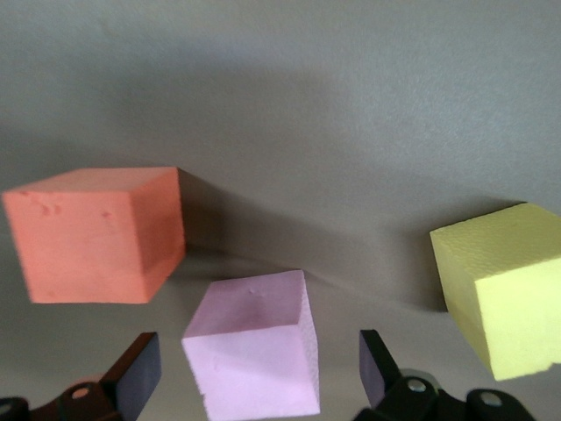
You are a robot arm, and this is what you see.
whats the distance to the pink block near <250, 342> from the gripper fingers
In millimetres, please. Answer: 7 mm
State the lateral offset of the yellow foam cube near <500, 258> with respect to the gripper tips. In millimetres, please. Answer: 115 mm to the right
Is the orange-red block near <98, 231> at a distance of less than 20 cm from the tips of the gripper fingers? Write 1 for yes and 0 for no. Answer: 1
